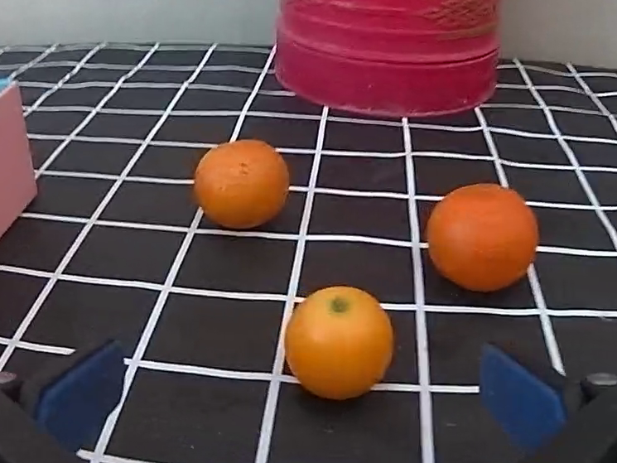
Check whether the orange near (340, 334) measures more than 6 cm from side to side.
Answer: No
